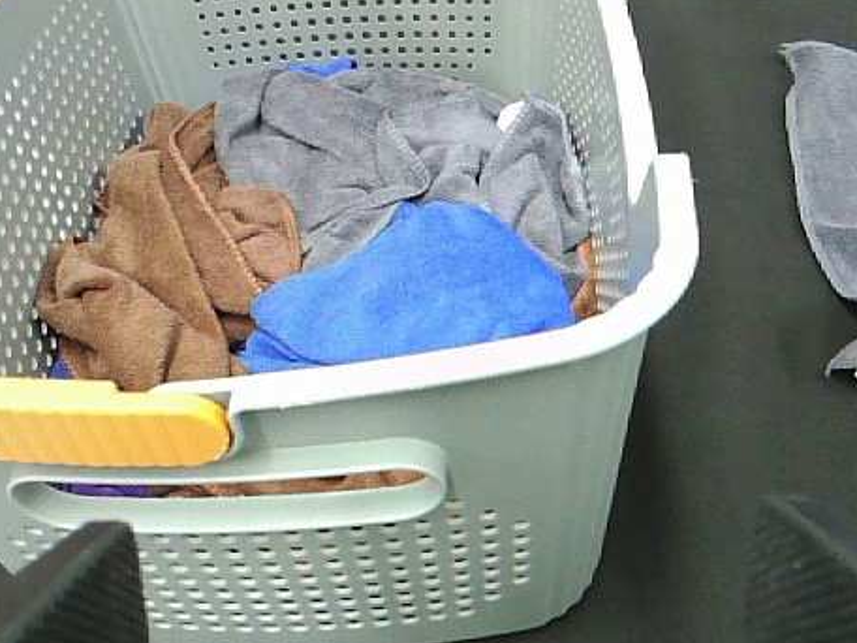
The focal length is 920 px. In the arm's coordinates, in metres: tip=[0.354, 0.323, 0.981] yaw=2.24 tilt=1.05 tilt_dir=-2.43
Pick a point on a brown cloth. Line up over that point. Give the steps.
Brown cloth: at (160, 267)
Where the gripper would land: below the picture
Error right in the picture ≈ -0.135 m
Error up in the picture ≈ 0.238 m
Picture right, in the arm's axes = (cos(yaw), sin(yaw)) = (cos(2.24), sin(2.24)) = (-0.620, 0.784)
Picture up, in the arm's axes = (-sin(yaw), cos(yaw)) = (-0.784, -0.620)
Move = error right · picture right + error up · picture up = -0.135 · (-0.620, 0.784) + 0.238 · (-0.784, -0.620) = (-0.103, -0.253) m
New position = tip + move = (0.354, 0.323) + (-0.103, -0.253) = (0.251, 0.070) m
Length of the move = √((-0.103)² + (-0.253)²) = 0.273 m
Lined up before the move (within 0.02 m)? 0.273 ≥ 0.02, so no
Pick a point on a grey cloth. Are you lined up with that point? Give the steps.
Grey cloth: at (386, 147)
Where the gripper would land: below the picture
Error right in the picture ≈ -0.036 m
Error up in the picture ≈ 0.327 m
Picture right, in the arm's axes = (cos(yaw), sin(yaw)) = (cos(2.24), sin(2.24)) = (-0.620, 0.784)
Picture up, in the arm's axes = (-sin(yaw), cos(yaw)) = (-0.784, -0.620)
Move = error right · picture right + error up · picture up = -0.036 · (-0.620, 0.784) + 0.327 · (-0.784, -0.620) = (-0.234, -0.231) m
New position = tip + move = (0.354, 0.323) + (-0.234, -0.231) = (0.120, 0.092) m
Length of the move = √((-0.234)² + (-0.231)²) = 0.329 m
Lined up (within 0.02 m)? 0.329 ≥ 0.02, so no
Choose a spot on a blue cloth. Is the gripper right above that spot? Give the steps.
Blue cloth: at (412, 281)
Where the gripper would land: below the picture
Error right in the picture ≈ -0.021 m
Error up in the picture ≈ 0.227 m
Picture right, in the arm's axes = (cos(yaw), sin(yaw)) = (cos(2.24), sin(2.24)) = (-0.620, 0.784)
Picture up, in the arm's axes = (-sin(yaw), cos(yaw)) = (-0.784, -0.620)
Move = error right · picture right + error up · picture up = -0.021 · (-0.620, 0.784) + 0.227 · (-0.784, -0.620) = (-0.165, -0.157) m
New position = tip + move = (0.354, 0.323) + (-0.165, -0.157) = (0.189, 0.166) m
Length of the move = √((-0.165)² + (-0.157)²) = 0.228 m
Lined up (within 0.02 m)? 0.228 ≥ 0.02, so no
